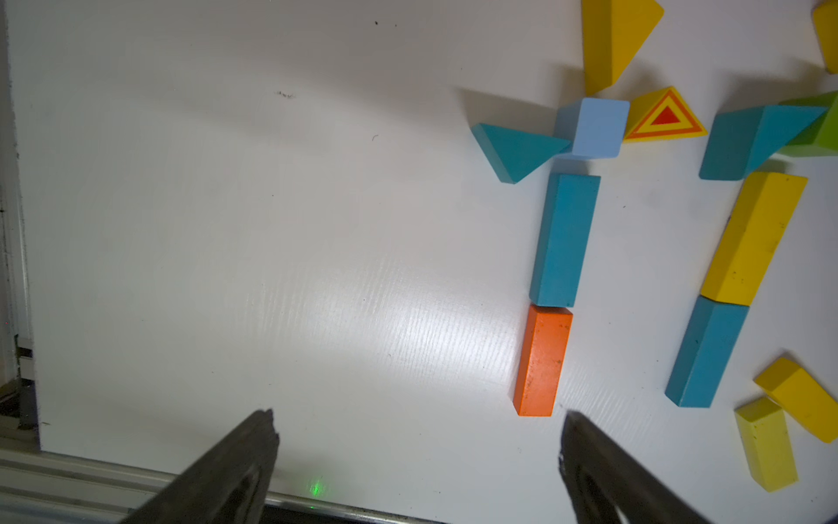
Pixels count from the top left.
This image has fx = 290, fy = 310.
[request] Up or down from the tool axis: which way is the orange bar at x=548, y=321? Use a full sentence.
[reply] In gripper coordinates, the vertical direction toward the orange bar at x=548, y=321 is down.
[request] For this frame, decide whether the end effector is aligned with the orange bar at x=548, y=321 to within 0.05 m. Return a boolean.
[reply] false
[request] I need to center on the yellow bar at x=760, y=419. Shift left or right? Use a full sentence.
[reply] To grasp the yellow bar at x=760, y=419, the jaws have to slide right.
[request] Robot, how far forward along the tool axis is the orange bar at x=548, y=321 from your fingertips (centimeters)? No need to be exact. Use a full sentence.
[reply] Counting only the direction the gripper points, the orange bar at x=548, y=321 is ahead of the jaw tips by 12 cm.
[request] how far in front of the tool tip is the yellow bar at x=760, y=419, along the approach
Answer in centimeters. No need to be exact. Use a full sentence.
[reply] Ignoring sideways offset, the yellow bar at x=760, y=419 is ahead of the fingertips along the tool axis by 11 cm.
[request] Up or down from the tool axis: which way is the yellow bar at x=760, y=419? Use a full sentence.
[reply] In the end effector's frame, pointing straight at the yellow bar at x=760, y=419 requires the gripper to move down.
